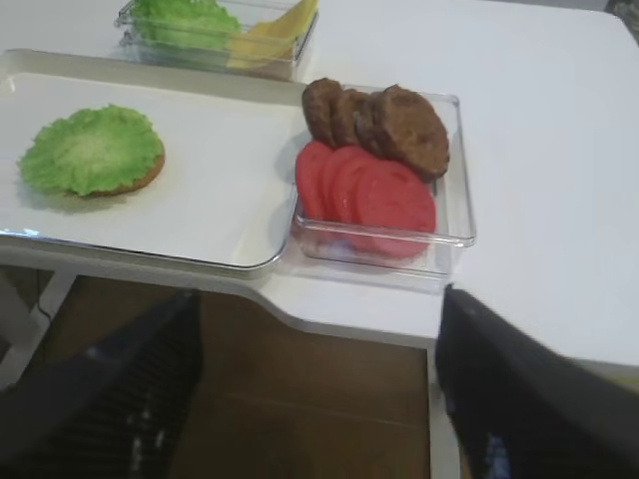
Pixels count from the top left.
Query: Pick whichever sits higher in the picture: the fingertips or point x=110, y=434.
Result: the fingertips
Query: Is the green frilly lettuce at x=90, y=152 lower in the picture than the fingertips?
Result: nope
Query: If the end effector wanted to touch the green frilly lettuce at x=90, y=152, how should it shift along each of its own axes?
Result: left 205 millimetres, then down 33 millimetres, then forward 329 millimetres
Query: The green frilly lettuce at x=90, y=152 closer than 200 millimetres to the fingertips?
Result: nope
